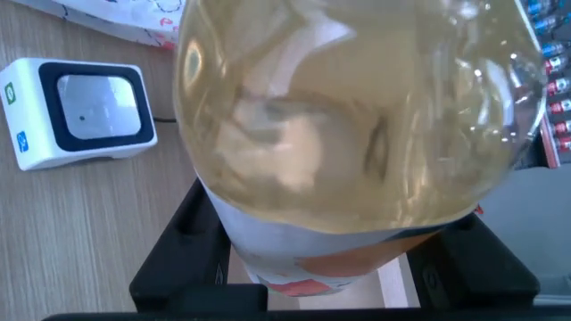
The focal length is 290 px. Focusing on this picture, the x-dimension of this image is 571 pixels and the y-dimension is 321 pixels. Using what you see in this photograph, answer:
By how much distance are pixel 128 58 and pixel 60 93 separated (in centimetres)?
14.5

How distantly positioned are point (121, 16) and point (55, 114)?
133 mm

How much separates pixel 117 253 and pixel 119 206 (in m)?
0.056

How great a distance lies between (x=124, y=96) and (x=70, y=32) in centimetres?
11.1

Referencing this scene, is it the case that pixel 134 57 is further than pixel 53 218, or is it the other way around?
pixel 134 57

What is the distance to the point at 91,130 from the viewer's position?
0.285 m

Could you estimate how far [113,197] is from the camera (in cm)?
34.9

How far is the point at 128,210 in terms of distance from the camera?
0.361 m

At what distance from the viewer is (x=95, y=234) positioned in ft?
1.073

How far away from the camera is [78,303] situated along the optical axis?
305mm

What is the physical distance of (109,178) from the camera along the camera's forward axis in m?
0.347

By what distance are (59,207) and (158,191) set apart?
11.5cm

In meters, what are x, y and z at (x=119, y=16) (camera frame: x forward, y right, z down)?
(0.318, -0.181, -0.158)

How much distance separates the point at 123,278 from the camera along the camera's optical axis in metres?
0.344

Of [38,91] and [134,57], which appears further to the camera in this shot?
[134,57]

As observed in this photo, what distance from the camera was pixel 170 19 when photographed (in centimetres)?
35.6

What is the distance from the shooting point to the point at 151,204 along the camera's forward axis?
387 mm

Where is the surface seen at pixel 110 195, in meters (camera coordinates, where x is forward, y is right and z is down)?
(0.346, -0.207, 0.043)

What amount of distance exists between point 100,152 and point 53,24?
0.164 metres

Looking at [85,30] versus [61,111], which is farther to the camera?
[85,30]

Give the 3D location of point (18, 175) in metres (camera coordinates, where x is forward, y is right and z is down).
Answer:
(0.280, -0.256, 0.015)
